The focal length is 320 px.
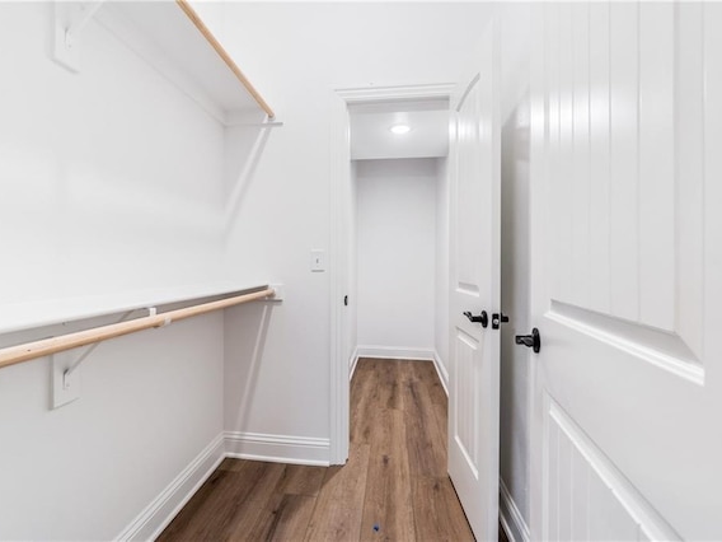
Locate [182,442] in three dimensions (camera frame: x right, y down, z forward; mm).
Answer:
(-823, 787, 1484)

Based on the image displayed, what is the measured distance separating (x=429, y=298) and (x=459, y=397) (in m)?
2.25

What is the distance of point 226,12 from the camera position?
5.91ft

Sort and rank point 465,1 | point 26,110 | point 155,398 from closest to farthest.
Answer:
point 26,110, point 155,398, point 465,1

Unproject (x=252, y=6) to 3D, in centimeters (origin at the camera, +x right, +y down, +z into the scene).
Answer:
(-60, -146, 179)

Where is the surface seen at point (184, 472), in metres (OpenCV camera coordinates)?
(-0.81, 0.93, 1.49)

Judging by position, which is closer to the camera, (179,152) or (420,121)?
(179,152)

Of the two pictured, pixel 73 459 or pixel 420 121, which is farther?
pixel 420 121

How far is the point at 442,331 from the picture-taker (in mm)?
3207

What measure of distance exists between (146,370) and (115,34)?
1184 millimetres

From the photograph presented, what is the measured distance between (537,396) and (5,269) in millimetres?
1363

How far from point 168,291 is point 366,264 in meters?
2.81

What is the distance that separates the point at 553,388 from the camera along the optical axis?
76 cm

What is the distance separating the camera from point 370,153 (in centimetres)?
346

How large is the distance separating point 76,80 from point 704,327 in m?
1.50

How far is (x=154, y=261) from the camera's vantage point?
1.26m

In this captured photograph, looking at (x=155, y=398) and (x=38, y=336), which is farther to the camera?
(x=155, y=398)

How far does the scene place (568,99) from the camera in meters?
0.69

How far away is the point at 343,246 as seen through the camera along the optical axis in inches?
71.9

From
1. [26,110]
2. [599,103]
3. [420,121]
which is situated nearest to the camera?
[599,103]

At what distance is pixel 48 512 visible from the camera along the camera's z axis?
89cm

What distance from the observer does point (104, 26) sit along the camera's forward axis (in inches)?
40.6

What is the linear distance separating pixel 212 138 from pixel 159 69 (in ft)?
1.46
